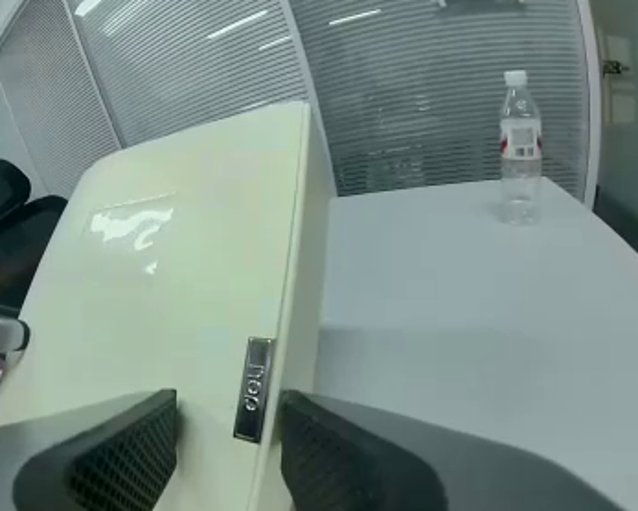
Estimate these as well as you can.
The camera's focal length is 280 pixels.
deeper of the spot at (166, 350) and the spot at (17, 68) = the spot at (17, 68)
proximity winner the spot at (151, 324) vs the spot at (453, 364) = the spot at (151, 324)
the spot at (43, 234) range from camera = 0.46 m
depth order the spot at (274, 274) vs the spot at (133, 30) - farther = the spot at (133, 30)
